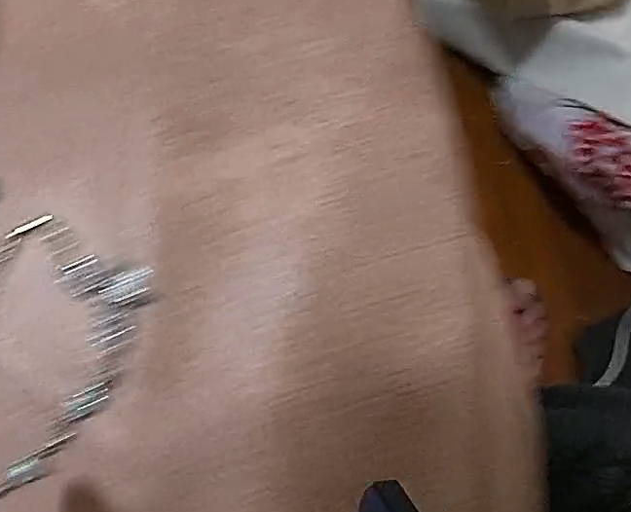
| the surface at 450,281 depth value | 0.156 m |
| closer to viewer the surface at 132,271 vs the surface at 499,44 | the surface at 132,271 |
| measured depth of the surface at 244,67 | 0.161 m |
| the surface at 450,281–the surface at 499,44 distance | 0.502 m |
